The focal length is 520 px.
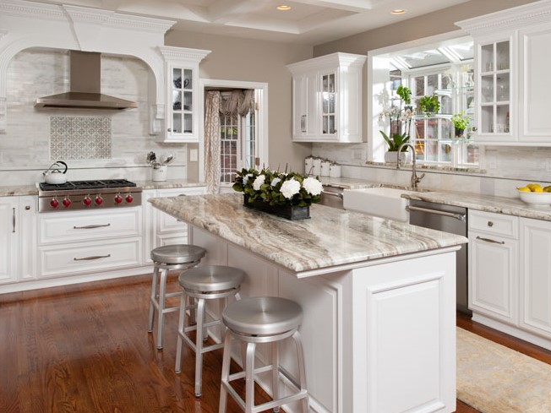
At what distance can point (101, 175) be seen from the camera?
5.61 meters

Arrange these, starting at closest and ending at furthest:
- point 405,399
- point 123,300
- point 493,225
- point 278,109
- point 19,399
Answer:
point 405,399 → point 19,399 → point 493,225 → point 123,300 → point 278,109

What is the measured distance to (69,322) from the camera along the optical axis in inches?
157

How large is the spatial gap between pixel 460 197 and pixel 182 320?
8.12ft

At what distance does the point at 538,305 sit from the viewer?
3421 millimetres

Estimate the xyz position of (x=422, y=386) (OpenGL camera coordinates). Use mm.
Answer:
(668, -820, -2388)

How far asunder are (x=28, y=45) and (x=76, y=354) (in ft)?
10.0

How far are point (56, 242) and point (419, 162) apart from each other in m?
3.73

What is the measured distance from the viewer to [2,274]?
4.65 meters

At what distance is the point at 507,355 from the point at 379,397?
147cm

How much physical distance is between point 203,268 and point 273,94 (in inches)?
154

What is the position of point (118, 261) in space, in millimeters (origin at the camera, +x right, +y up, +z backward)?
(-1561, -547, -5212)

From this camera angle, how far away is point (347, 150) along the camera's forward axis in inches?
248

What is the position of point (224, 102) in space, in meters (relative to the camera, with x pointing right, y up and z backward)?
(-0.83, 1.68, -8.47)

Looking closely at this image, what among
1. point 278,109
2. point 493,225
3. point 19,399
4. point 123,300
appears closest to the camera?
point 19,399

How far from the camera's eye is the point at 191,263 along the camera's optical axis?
347 cm

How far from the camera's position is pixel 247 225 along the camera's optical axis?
9.06 feet

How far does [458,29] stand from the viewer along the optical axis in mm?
4729

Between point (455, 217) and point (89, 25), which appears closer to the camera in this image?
point (455, 217)

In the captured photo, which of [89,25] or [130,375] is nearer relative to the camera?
[130,375]

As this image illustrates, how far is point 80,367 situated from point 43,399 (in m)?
0.40

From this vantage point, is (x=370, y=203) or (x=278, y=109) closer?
(x=370, y=203)

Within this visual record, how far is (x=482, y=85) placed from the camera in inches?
163
